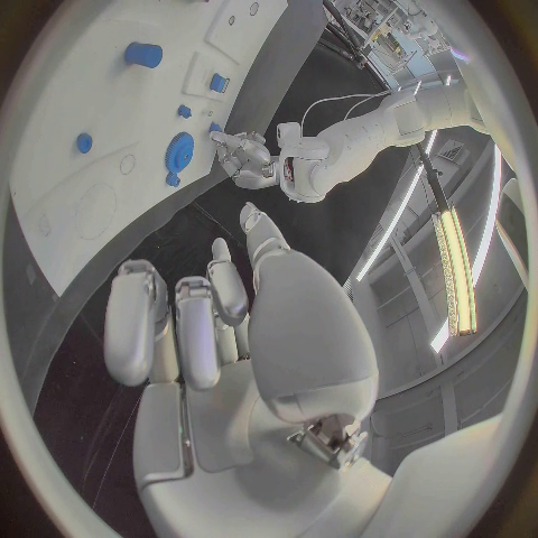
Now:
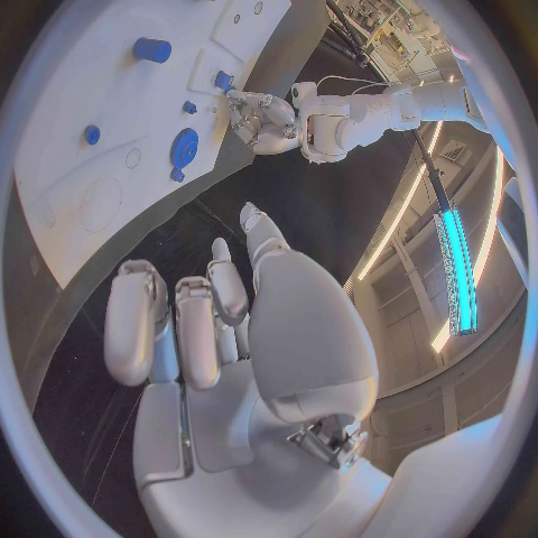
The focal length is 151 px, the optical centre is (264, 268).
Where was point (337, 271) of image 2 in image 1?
[337, 272]
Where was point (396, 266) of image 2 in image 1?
[394, 266]
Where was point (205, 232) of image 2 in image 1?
[203, 235]
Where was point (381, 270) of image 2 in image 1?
[380, 271]
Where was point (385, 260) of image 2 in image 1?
[383, 260]
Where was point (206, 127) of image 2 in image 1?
[202, 131]
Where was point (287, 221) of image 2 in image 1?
[285, 223]
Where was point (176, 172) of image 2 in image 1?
[172, 176]
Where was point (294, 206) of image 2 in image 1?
[292, 208]
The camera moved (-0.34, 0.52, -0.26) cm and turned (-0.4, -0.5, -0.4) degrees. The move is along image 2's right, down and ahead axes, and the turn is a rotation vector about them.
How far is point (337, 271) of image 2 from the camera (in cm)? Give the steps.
Match in image 1: (337, 272)
Lens distortion: too large to triangulate
Depth ≈ 121.9 cm
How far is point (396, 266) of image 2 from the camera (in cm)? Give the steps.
Match in image 1: (394, 266)
Lens distortion: too large to triangulate
Depth ≈ 215.2 cm
